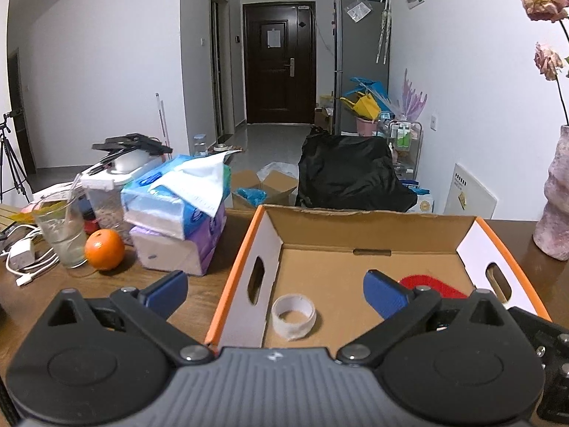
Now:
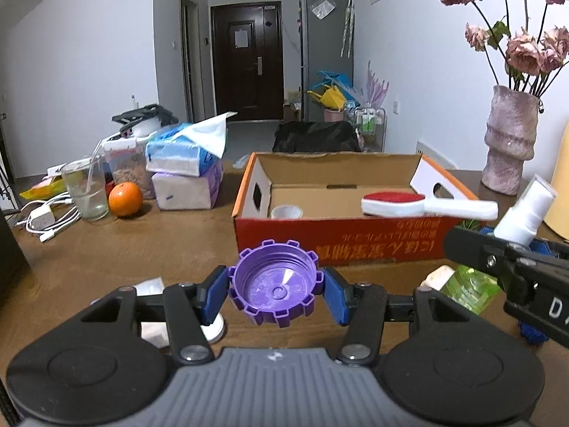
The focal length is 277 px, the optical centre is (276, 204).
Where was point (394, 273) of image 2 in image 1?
hidden
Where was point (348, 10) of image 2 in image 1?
[385, 13]
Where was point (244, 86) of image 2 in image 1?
[276, 87]
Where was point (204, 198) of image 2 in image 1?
[193, 264]
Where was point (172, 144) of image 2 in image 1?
[151, 195]
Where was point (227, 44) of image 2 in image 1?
[258, 43]
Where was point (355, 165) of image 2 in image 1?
[392, 227]
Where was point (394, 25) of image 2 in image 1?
[434, 33]
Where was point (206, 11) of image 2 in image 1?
[238, 8]
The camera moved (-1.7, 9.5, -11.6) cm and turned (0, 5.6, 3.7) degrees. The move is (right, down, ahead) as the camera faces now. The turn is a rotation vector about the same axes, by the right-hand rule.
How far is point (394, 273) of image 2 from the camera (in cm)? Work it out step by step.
In image 1: hidden, so can't triangulate
Estimated depth ≈ 30.3 cm
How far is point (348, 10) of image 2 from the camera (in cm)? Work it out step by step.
In image 1: (385, 13)
Lens distortion: too large to triangulate
Estimated depth ≈ 233.6 cm
